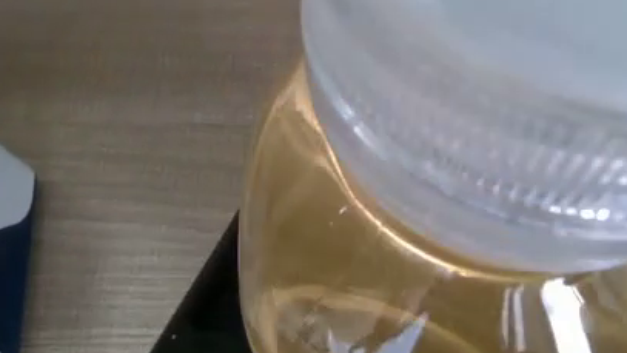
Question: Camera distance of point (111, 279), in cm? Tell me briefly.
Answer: Looking through the camera, point (111, 279) is about 21.5 cm away.

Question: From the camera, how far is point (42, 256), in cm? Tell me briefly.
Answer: Relative to the camera, point (42, 256) sits at a depth of 21.9 cm.

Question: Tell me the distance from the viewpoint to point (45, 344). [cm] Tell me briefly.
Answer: Seen from the camera, point (45, 344) lies at a depth of 20.2 cm.

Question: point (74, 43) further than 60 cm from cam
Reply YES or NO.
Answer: NO

